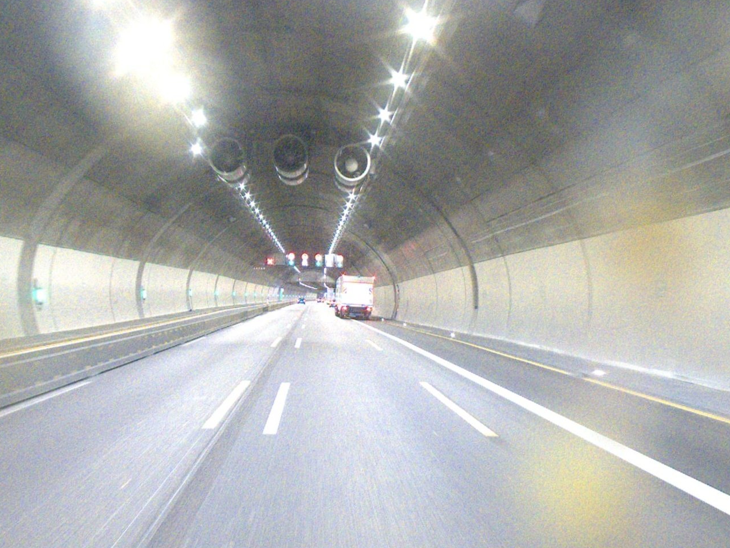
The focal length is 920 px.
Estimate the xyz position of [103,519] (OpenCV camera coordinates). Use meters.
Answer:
(-1.78, 1.59, 6.21)

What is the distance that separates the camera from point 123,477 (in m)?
7.69

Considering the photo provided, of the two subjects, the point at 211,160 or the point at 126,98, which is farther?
the point at 211,160

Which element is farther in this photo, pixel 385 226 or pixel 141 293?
pixel 385 226

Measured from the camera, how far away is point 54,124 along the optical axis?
25.2m

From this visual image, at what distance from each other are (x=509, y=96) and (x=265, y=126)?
17.4 meters

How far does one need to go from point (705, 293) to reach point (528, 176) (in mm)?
9261

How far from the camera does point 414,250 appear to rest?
58.1 metres

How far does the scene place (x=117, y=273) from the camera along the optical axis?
4443 centimetres

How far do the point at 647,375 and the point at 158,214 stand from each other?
32.5m

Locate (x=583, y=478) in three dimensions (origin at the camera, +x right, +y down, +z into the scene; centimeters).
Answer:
(189, 168, 799)

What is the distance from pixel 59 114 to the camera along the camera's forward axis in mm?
24899

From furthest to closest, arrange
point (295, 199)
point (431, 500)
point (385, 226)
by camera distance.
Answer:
point (295, 199) > point (385, 226) > point (431, 500)

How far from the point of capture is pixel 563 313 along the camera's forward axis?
2702cm

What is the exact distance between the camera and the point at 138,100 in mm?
27942

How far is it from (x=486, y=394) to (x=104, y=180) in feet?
74.6

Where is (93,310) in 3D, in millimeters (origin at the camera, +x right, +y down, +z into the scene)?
(-11637, 1481, 39269)

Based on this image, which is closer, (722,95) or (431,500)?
(431,500)

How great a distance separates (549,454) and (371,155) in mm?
31543

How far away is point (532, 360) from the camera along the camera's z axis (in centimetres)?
2323

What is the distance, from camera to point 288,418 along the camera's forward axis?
11.4 m

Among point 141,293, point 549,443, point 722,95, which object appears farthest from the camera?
point 141,293

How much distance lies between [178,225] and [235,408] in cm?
4168
